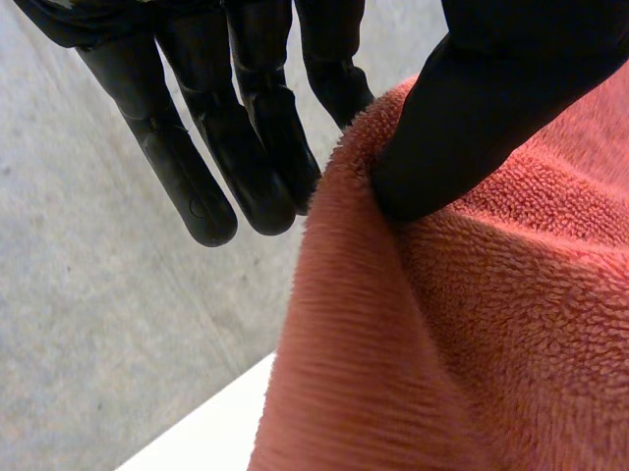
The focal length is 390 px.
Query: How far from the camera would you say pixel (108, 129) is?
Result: 644 mm
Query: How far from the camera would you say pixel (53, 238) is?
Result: 601 mm
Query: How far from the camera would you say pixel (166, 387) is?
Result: 663 mm
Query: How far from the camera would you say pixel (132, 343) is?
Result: 643 mm
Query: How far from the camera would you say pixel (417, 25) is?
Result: 971 mm
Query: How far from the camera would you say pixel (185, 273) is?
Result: 688 mm
